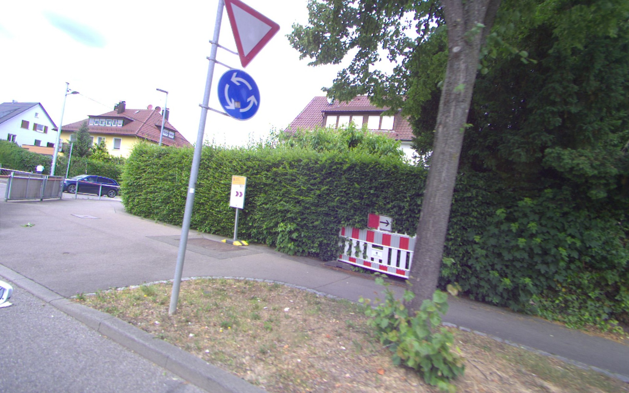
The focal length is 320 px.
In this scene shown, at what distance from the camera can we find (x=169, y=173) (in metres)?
11.1

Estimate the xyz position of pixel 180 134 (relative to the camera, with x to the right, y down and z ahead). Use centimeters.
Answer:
(-1982, -1002, 4730)

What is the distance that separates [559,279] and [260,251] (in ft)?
20.7

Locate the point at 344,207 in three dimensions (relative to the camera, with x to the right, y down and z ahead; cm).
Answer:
(66, 5, 765)

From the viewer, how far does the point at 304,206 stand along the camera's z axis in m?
8.22

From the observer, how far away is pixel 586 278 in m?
5.65

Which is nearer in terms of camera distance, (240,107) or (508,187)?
(240,107)

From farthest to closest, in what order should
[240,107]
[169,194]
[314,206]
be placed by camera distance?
1. [169,194]
2. [314,206]
3. [240,107]

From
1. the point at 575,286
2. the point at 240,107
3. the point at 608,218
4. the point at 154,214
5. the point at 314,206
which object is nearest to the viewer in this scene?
the point at 240,107

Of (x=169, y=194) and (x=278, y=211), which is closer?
(x=278, y=211)

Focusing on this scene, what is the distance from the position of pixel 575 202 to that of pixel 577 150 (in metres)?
0.84

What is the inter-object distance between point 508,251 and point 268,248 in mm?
5745

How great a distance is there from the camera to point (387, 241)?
7088mm

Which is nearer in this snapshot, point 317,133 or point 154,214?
point 317,133

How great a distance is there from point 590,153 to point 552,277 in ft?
7.38

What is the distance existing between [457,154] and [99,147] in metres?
40.0

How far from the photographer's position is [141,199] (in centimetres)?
1195

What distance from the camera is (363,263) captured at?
7.48m

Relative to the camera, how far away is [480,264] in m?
5.96

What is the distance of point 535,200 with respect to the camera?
5.95m

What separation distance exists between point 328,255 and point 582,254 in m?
5.00

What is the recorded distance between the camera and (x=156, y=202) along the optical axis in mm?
11598

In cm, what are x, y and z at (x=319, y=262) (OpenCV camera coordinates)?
(10, 137, 813)
